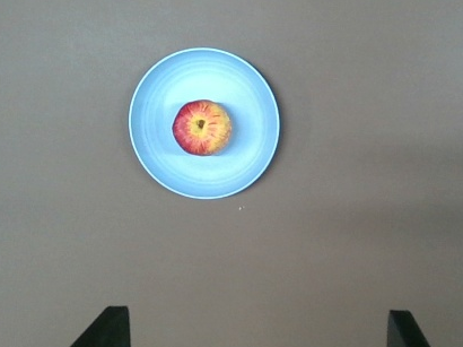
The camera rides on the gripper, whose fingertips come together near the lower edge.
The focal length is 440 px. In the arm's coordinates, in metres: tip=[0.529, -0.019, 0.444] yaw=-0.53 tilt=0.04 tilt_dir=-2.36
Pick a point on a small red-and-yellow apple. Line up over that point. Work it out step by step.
Small red-and-yellow apple: at (201, 124)
Where the gripper would land: (283, 173)
Gap right in the image ≈ -0.098 m
Gap up in the image ≈ 0.071 m
Image right, in the arm's axes = (cos(yaw), sin(yaw)) = (cos(-0.53), sin(-0.53)) = (0.863, -0.506)
Image up, in the arm's axes = (-sin(yaw), cos(yaw)) = (0.506, 0.863)
Move = gap right * image right + gap up * image up = -0.098 * (0.863, -0.506) + 0.071 * (0.506, 0.863) = (-0.049, 0.111) m
Goal = tip + move = (0.529, -0.019) + (-0.049, 0.111) = (0.480, 0.092) m
Distance to move = sqrt((-0.049)^2 + 0.111^2) = 0.121 m
Lined up already (within 0.02 m)? 0.121 >= 0.02, so no
